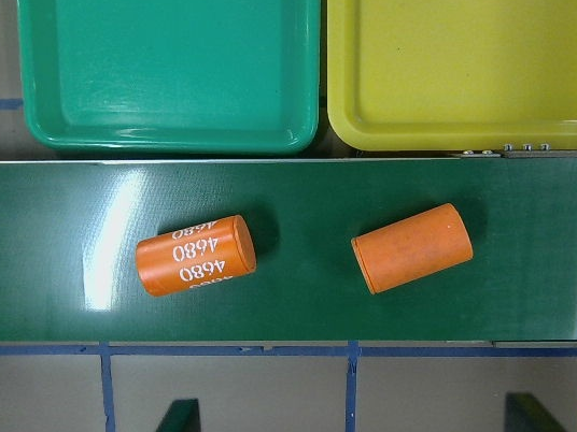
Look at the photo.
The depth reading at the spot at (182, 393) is 50.4 cm.
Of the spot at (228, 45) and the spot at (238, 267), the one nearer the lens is the spot at (238, 267).
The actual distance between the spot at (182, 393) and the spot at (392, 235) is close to 28.0 cm.
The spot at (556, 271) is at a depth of 39.5 cm.
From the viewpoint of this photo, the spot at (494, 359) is 47.8 cm away.
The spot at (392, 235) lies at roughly 37.2 cm from the camera.
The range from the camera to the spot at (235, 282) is 41.3 cm.
